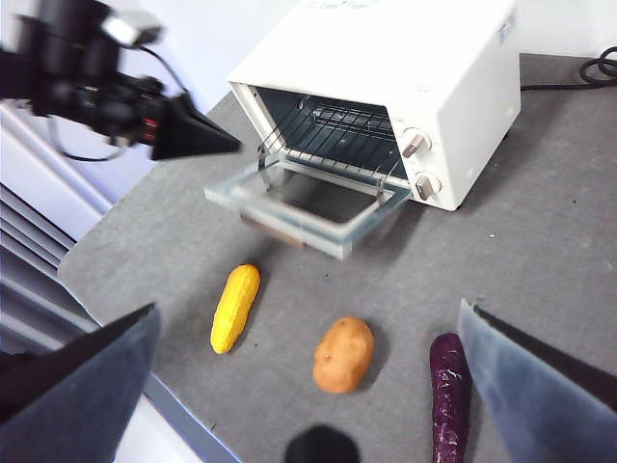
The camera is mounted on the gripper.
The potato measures 62 mm across.
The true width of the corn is 42 mm.
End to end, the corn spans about 133 mm.
